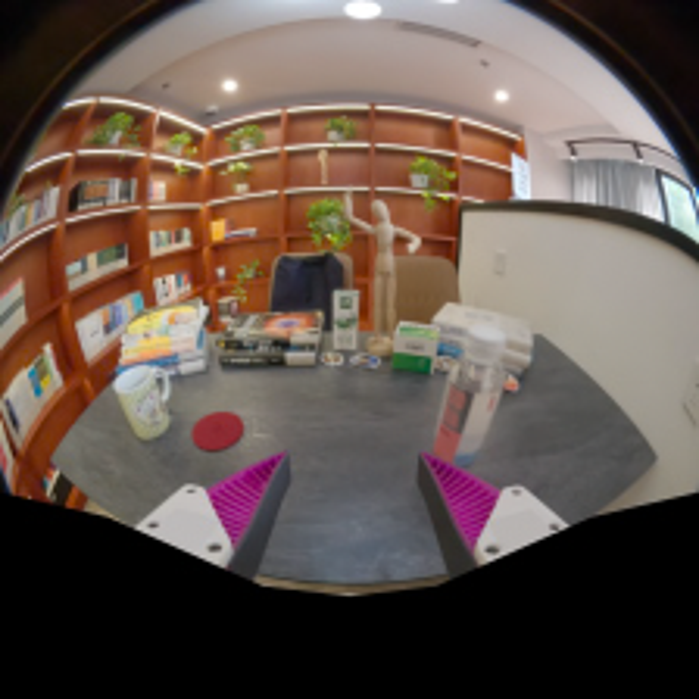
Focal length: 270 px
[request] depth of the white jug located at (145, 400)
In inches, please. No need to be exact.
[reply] Around 12 inches.
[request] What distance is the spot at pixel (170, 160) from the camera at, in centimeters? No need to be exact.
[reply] Around 139 centimeters.
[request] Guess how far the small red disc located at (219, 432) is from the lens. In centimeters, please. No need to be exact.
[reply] Around 36 centimeters.
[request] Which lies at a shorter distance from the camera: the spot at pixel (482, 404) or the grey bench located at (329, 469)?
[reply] The spot at pixel (482, 404).
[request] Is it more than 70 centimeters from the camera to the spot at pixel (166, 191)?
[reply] Yes.
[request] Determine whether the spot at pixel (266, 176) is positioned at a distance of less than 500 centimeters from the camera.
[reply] Yes.
